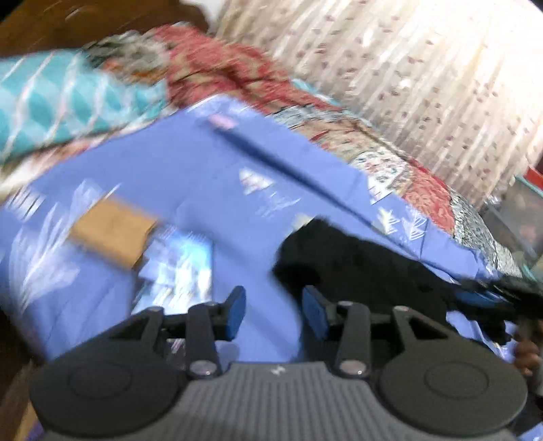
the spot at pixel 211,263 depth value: 270 mm
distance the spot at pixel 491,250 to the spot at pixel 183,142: 1127 mm
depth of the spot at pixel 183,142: 487 mm
